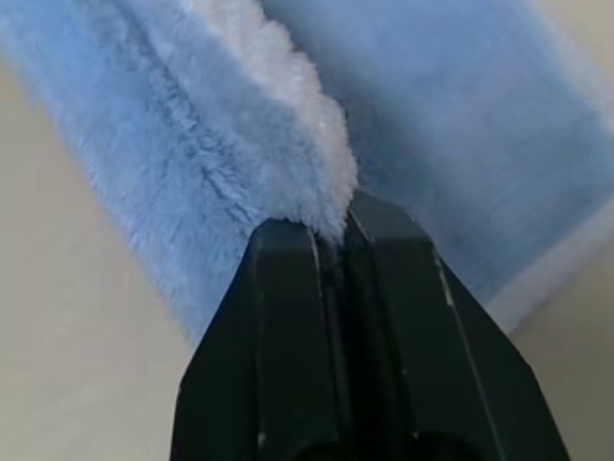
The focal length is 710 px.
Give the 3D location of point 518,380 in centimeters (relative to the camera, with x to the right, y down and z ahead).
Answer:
(1.9, 1.4, 6.7)

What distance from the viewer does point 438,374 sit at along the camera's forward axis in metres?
0.063

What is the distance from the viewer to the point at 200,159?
10.4 cm

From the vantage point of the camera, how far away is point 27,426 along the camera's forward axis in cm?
15.6

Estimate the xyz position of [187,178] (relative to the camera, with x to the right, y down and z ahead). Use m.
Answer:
(-0.019, -0.008, 0.109)

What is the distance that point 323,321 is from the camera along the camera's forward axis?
0.068 meters

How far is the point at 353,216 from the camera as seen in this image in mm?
83

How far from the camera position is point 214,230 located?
106mm

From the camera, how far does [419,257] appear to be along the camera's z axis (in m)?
0.074

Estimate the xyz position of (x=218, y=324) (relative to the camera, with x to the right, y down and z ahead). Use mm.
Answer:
(-9, 9, 71)

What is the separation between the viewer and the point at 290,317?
0.068 meters

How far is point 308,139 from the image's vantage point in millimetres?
87
